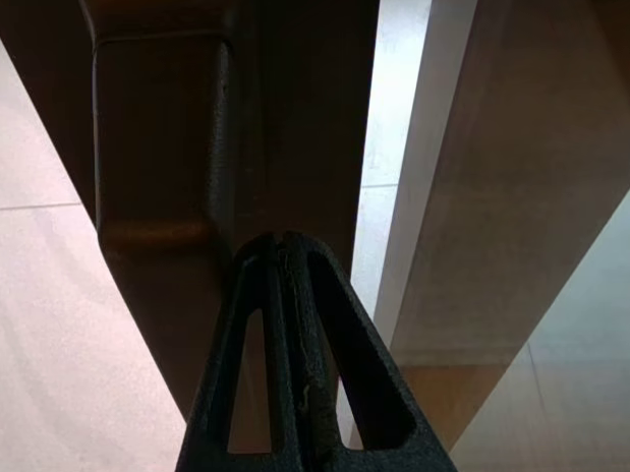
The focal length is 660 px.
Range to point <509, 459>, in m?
approx. 1.135 m
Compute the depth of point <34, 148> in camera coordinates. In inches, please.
approx. 57.6 in
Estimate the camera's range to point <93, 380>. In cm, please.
approx. 118.0 cm
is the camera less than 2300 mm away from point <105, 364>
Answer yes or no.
yes
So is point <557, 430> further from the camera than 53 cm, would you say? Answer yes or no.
yes
